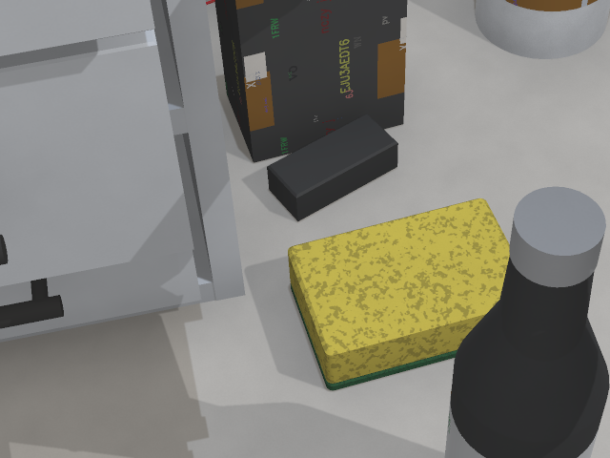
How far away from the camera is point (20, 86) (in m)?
0.411

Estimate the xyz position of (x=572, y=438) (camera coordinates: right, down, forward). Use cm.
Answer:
(10.1, 7.9, 45.4)

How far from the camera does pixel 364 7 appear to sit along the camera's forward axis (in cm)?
66.9

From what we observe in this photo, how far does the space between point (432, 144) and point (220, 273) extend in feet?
0.560

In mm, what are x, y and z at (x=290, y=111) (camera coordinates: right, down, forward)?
(-9, -70, 712)

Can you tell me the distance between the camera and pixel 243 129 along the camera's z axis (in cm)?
74.0

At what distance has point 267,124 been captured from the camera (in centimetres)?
71.4

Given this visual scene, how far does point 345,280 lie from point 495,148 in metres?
0.161

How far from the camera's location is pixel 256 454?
1.990 feet

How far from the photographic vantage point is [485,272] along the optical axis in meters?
0.630

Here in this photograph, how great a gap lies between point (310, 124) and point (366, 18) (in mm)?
81

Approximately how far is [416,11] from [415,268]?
9.98 inches

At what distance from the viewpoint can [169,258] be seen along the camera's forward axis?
2.019 ft

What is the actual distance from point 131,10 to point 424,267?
0.975 feet

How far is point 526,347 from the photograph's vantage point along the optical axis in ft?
1.411

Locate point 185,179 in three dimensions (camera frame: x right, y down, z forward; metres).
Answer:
(-0.071, -0.029, 0.708)

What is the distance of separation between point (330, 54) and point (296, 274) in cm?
13.6

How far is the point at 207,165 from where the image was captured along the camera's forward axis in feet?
1.923
